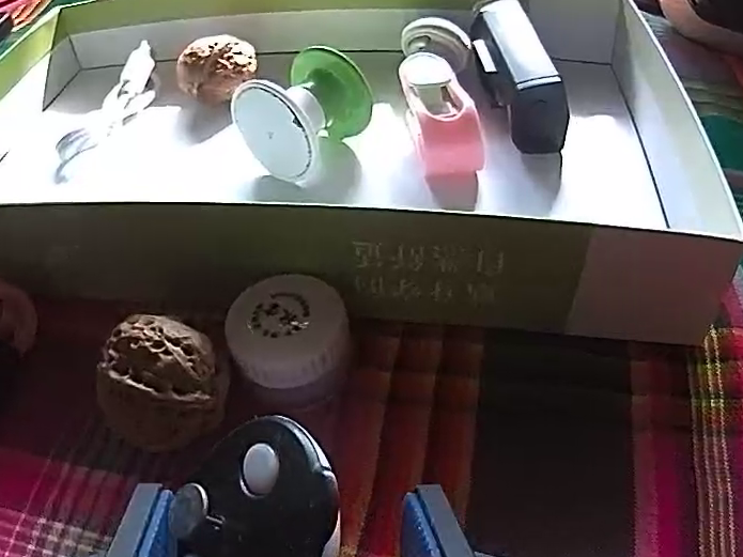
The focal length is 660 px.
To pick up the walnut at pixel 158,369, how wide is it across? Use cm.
I'd say 2.8 cm.
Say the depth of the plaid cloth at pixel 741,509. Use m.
The camera is 0.114 m from the plaid cloth at pixel 741,509.
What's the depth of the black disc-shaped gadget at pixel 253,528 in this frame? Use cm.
10.5 cm, roughly.
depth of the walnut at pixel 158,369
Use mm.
132 mm, roughly.
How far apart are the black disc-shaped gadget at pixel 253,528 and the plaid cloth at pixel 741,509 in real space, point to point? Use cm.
I'd say 10.5 cm.
